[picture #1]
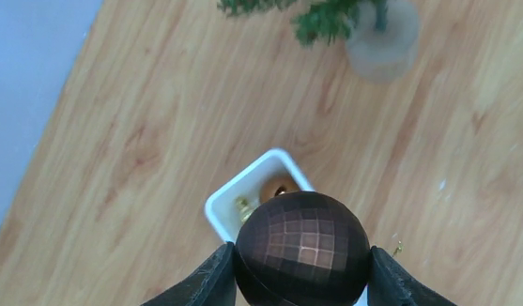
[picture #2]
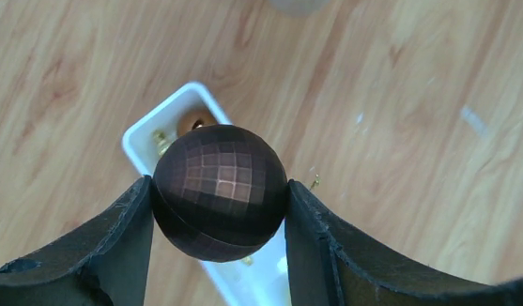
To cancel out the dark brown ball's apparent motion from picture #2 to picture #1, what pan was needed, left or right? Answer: right
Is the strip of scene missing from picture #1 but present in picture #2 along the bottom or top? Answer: bottom
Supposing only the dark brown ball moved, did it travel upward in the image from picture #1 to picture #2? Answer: yes
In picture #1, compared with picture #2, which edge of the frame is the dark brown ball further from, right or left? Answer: left
